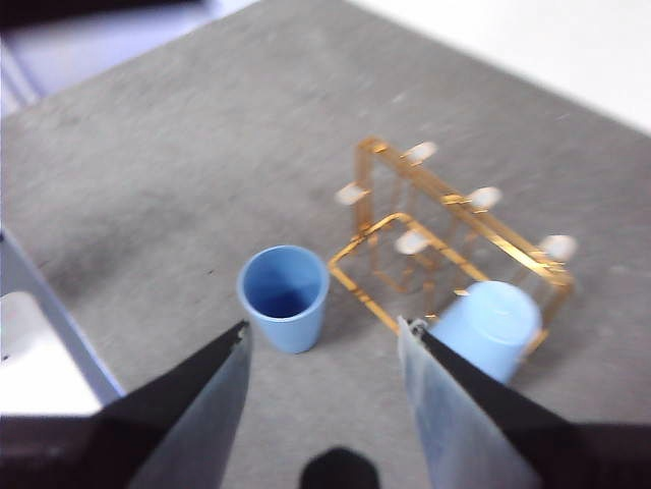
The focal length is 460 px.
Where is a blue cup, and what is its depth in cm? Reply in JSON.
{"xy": [283, 282], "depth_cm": 48.7}
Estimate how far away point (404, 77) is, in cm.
78.0
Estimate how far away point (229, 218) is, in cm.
60.7
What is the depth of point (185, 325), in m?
0.52
